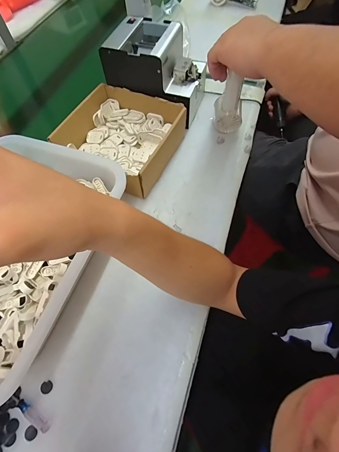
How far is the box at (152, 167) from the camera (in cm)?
48.8
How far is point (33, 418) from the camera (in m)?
0.301
